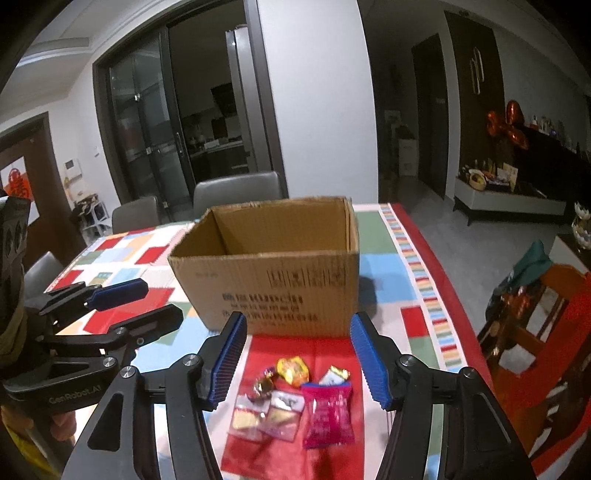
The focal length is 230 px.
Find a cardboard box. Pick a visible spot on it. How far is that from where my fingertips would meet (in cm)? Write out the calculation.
Where the fingertips would meet: pixel (300, 317), depth ≈ 12.9 cm
Cardboard box: pixel (282, 262), depth ≈ 22.6 cm
Ahead = object depth - fingertip depth = 22.6 - 12.9 = 9.7 cm
Right of the fingertips ≈ -1.8 cm
Down from the fingertips ≈ -2.9 cm
Straight-line distance = √(ahead² + right² + down²) = √(9.7² + (-1.8)² + (-2.9)²) = 10.3 cm
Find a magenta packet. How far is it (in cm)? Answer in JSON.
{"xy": [329, 427], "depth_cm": 18.4}
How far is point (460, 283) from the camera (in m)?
1.22
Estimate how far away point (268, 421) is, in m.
0.20
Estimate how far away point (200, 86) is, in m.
2.62
